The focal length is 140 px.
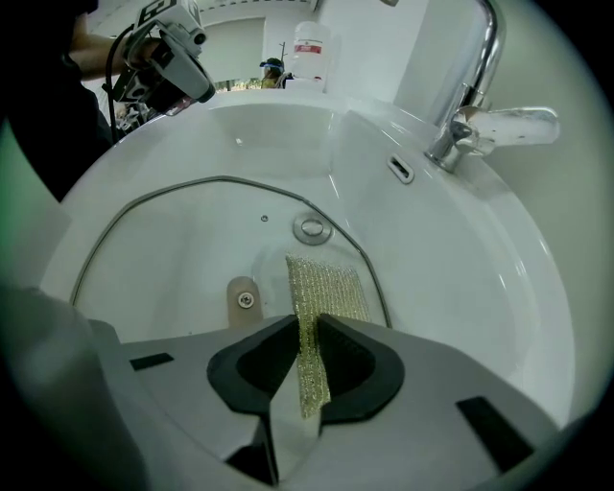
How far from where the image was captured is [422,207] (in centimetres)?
12.8

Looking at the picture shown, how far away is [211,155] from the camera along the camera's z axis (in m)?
0.264

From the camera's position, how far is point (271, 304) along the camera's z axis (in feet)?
0.544

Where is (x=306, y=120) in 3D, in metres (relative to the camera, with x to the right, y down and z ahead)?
(-0.004, -0.319, 0.305)

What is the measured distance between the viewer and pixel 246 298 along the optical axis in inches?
6.00

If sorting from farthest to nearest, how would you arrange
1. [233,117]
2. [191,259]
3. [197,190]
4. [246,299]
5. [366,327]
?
1. [233,117]
2. [197,190]
3. [191,259]
4. [246,299]
5. [366,327]

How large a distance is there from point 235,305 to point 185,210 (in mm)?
206

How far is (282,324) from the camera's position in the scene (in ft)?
0.299

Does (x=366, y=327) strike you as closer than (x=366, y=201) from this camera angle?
Yes

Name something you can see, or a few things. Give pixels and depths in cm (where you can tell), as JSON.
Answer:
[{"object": "drain", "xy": [312, 228], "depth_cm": 23.6}, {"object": "tap", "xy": [479, 87]}, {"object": "glass lid", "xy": [182, 254]}]

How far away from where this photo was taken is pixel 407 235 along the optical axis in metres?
0.145

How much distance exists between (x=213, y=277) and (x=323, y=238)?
17.1 cm

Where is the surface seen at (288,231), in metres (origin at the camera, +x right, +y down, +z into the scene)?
(-0.032, -0.021, 0.231)

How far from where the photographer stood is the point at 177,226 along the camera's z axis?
0.655ft

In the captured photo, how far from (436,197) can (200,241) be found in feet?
1.027

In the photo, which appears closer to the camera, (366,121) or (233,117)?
(366,121)

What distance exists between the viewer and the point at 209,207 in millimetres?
231

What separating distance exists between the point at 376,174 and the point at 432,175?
8.3 cm
